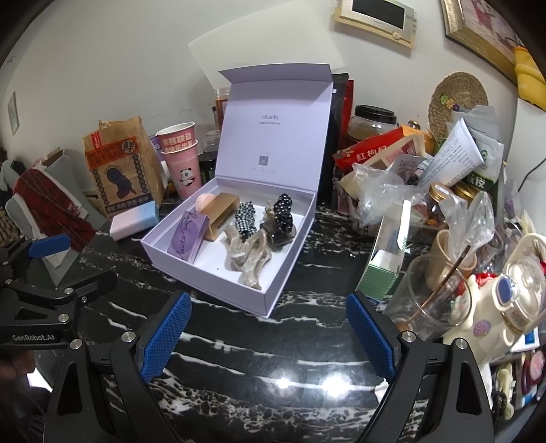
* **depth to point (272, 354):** 8.7 in
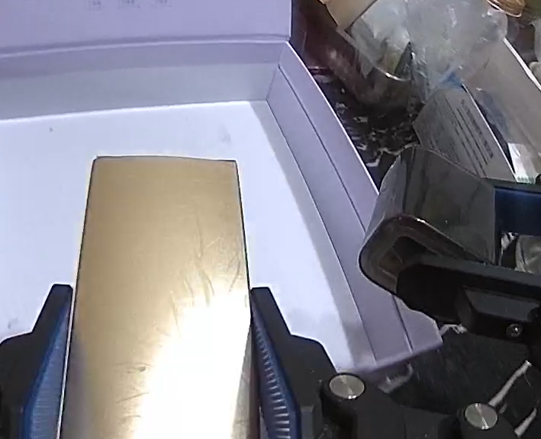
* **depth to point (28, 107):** 10.9 in
